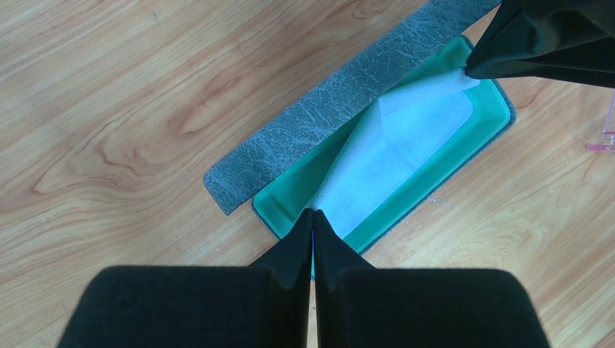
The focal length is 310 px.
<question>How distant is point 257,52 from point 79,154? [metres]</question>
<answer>0.116</answer>
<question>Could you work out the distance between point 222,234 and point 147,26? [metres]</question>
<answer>0.126</answer>
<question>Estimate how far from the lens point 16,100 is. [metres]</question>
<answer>0.167</answer>
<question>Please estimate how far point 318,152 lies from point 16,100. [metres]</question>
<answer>0.167</answer>
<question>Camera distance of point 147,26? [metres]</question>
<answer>0.175</answer>
